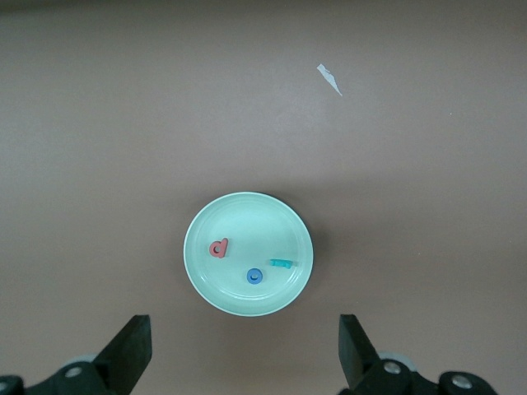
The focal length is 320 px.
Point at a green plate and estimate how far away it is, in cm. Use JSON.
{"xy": [264, 230], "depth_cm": 49.8}
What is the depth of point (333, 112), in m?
0.467
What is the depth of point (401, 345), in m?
0.519
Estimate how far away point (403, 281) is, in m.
0.502
